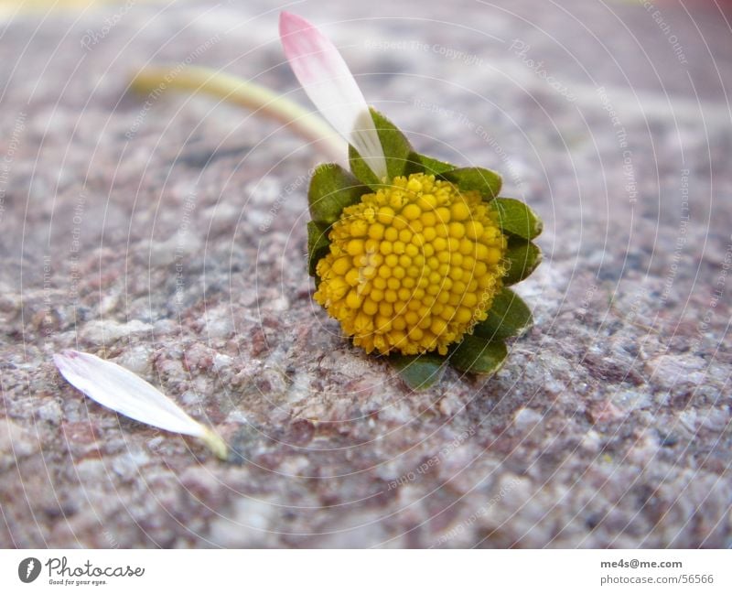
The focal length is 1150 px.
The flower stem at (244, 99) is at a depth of 0.06 meters.
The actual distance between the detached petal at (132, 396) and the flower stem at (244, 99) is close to 0.02 meters.
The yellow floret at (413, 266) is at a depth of 0.04 meters.
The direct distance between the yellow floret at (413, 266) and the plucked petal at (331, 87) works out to 0.01 meters.
